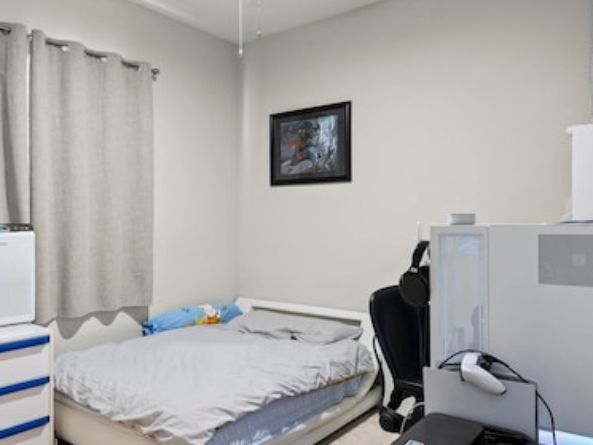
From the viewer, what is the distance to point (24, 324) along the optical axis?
105 inches

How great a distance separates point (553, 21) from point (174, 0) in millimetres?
2466

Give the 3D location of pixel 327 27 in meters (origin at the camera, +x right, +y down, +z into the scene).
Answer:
(0.23, -1.53, 4.05)

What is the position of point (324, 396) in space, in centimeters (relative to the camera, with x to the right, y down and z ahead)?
(14, 99, 296)

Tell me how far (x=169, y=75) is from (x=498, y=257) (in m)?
3.20

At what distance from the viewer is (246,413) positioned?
7.75ft

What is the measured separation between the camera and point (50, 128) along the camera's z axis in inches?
117

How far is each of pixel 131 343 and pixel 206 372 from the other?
0.74 m

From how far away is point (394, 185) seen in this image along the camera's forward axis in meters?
3.76

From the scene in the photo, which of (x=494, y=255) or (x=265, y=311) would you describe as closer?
(x=494, y=255)

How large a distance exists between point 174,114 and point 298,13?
1.23 m

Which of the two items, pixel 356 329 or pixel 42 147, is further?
pixel 356 329

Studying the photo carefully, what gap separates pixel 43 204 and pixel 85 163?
424 millimetres

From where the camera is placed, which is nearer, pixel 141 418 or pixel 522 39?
pixel 141 418

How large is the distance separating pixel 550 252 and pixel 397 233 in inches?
95.5

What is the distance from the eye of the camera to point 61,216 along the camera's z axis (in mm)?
3038

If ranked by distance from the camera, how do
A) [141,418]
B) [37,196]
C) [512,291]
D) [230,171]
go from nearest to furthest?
[512,291]
[141,418]
[37,196]
[230,171]

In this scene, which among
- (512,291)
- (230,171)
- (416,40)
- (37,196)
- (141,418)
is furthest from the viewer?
(230,171)

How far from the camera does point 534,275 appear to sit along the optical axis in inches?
52.4

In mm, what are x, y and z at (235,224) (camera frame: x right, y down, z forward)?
(-573, 13, 4575)

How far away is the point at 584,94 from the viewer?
10.2ft

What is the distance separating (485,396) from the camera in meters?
1.27

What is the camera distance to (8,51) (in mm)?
2757
